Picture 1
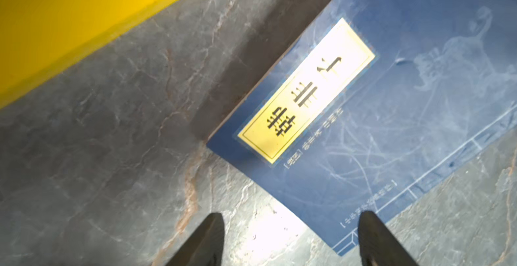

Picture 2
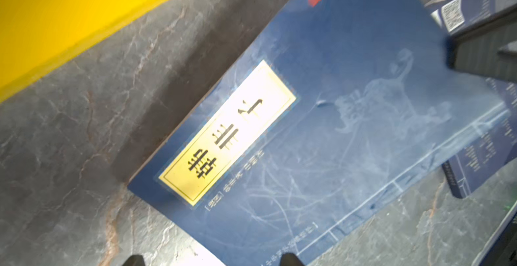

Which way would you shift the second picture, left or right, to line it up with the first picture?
Right.
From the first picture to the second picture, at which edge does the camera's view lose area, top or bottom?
Bottom.
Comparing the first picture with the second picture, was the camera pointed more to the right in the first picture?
No.
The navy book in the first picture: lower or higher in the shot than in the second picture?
Higher.
